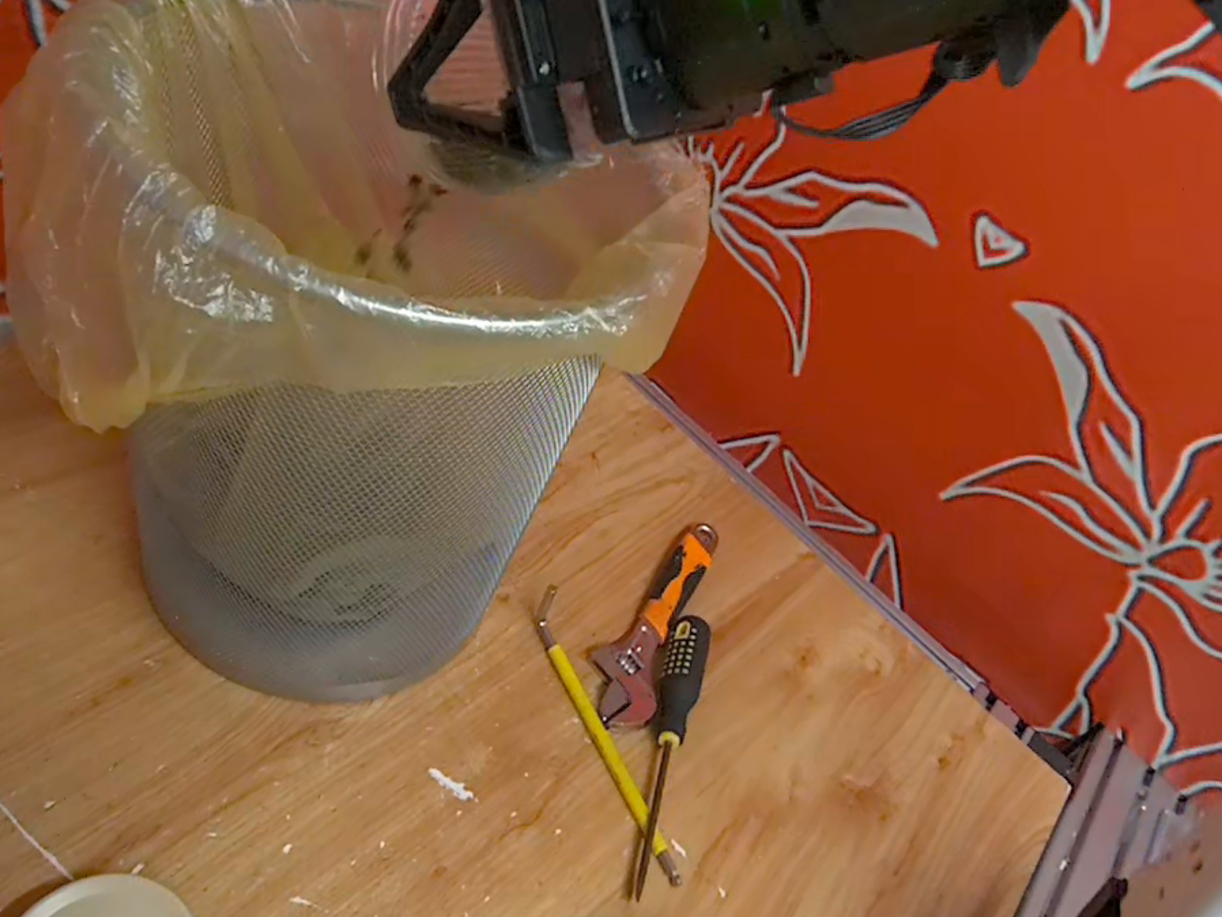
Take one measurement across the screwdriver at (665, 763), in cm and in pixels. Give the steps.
Physical size ≈ 15.5 cm
Edge pixels: (650, 855), (690, 616)
Size in pixels = √((690 - 650)² + (855 - 616)²) = 242 px
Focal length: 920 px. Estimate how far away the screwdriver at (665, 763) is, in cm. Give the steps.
Distance = focal length × physical size / size in pixels = 920 × 15.5 / 242 = 58.9 cm
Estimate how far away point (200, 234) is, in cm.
31.1
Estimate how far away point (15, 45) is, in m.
0.55
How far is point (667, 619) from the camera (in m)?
0.65
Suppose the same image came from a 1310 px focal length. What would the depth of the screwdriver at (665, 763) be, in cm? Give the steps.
Distance = focal length × physical size / size in pixels = 1310 × 15.5 / 242 = 83.9 cm
